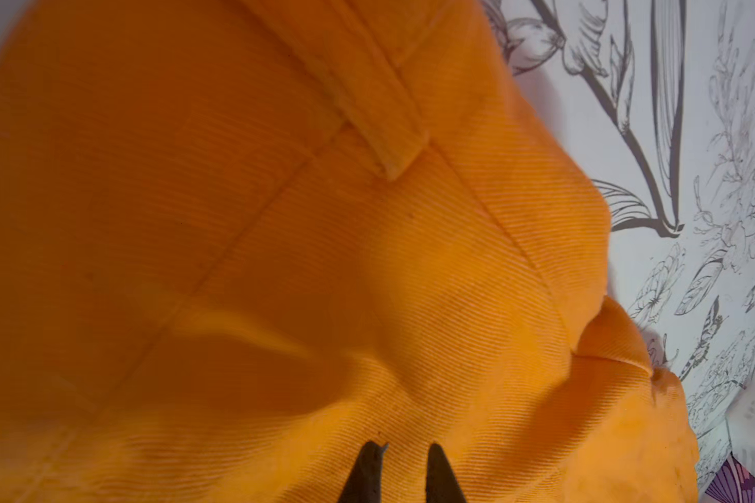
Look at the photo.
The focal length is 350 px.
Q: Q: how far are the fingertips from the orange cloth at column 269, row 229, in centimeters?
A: Around 6.9 cm, I'd say.
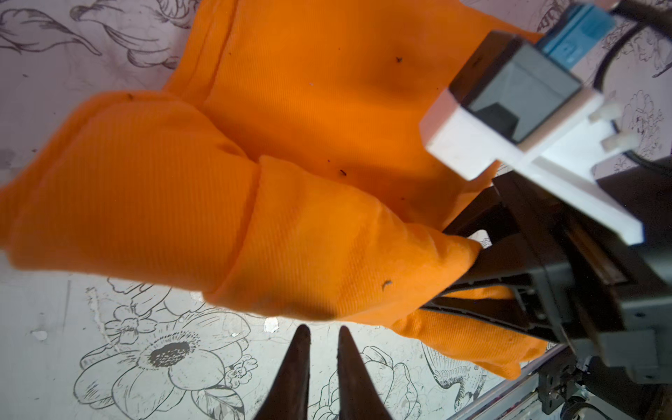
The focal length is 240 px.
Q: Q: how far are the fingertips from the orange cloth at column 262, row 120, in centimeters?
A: Around 11.5 cm, I'd say.
